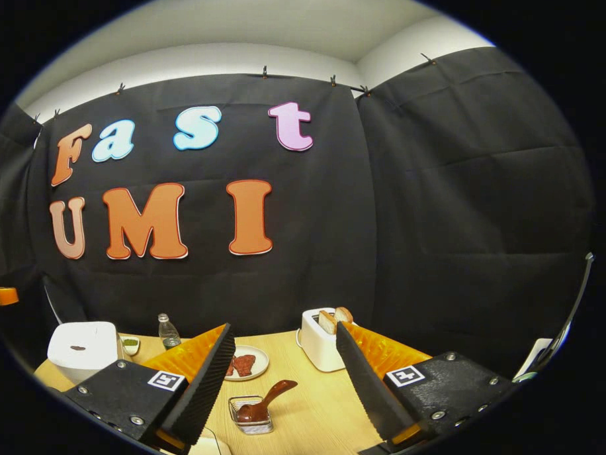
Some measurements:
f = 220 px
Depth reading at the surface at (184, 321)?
66.1 centimetres
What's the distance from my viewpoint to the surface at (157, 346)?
51.6 centimetres
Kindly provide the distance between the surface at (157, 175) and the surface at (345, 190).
76.7 centimetres
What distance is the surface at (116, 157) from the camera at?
54.8 centimetres
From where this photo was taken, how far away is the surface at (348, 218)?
89.4 centimetres
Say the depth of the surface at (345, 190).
90.2 centimetres
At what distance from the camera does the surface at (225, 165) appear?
72.3 centimetres
